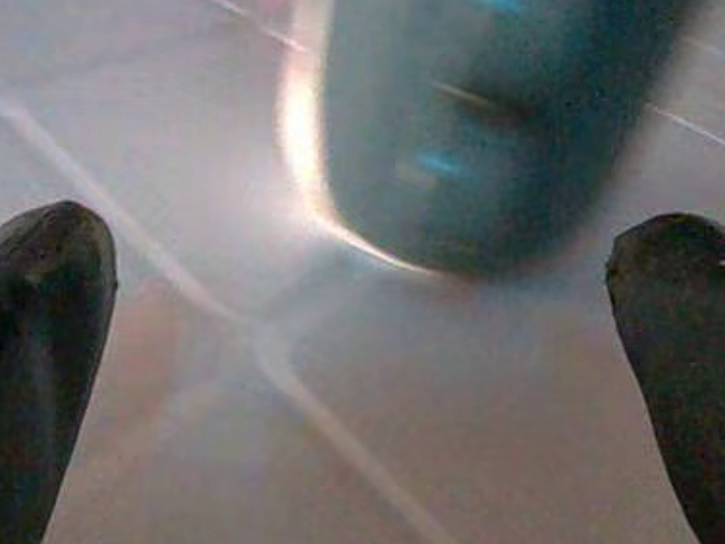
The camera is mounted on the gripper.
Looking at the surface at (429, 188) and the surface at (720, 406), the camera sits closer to the surface at (720, 406).
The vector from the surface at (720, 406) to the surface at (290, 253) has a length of 10.9 cm.
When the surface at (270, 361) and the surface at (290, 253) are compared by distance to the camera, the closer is the surface at (270, 361).
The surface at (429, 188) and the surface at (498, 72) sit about 2.8 cm from each other.
